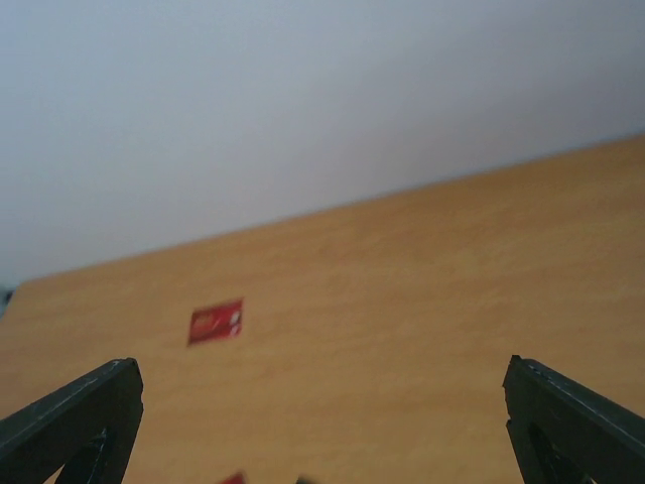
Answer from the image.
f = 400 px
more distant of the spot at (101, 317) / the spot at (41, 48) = The spot at (101, 317)
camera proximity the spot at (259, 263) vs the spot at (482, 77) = The spot at (482, 77)
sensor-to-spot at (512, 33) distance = 35.5 cm
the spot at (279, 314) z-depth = 50.3 cm
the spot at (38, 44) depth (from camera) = 37.0 cm
